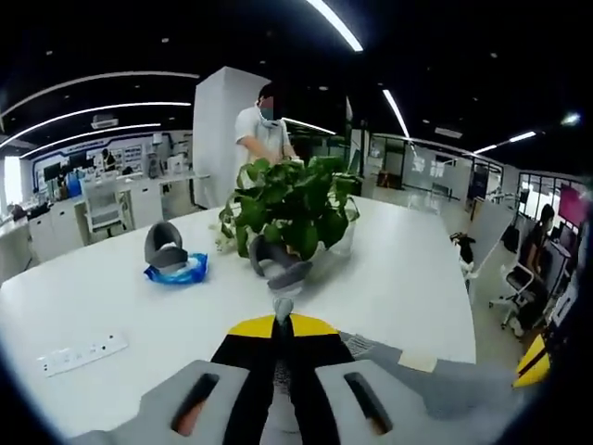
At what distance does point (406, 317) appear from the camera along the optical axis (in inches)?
13.34

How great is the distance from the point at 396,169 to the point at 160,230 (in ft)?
21.571

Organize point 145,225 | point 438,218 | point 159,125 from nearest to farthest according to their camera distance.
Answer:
1. point 438,218
2. point 145,225
3. point 159,125

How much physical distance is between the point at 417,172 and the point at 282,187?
6.487 m

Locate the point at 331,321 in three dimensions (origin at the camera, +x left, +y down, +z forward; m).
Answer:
(-0.079, 0.188, 0.348)

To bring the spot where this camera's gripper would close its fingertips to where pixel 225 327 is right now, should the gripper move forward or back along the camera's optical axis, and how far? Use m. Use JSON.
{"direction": "forward", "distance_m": 0.191}

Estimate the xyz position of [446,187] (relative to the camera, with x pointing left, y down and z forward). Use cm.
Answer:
(-491.3, -119.7, 468.5)

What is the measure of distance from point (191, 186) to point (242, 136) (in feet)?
9.507

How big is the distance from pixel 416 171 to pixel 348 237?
20.578 feet

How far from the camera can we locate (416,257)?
23.55 inches

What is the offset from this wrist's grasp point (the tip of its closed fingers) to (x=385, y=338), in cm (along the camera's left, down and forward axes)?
(-18.2, 16.3, 16.9)

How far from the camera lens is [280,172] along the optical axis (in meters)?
0.434

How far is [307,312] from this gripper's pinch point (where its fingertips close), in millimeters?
278

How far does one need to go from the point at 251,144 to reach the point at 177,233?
886mm

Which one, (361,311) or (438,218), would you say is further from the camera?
(438,218)

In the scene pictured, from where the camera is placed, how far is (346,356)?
0.062 metres

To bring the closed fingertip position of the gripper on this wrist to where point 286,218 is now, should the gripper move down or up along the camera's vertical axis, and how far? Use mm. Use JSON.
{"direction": "up", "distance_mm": 67}

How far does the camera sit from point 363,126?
1.644 meters

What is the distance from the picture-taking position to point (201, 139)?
301.4 cm

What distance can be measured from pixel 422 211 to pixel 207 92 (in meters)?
3.720

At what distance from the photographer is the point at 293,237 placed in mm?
449

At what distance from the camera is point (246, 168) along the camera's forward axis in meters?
0.554

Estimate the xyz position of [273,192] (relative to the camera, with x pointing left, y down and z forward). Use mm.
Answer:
(40, -77, 453)

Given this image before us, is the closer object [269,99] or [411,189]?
[269,99]

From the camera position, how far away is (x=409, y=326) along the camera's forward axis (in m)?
0.312

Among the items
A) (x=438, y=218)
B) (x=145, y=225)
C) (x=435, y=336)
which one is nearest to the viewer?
(x=435, y=336)

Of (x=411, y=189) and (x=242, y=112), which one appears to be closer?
(x=242, y=112)
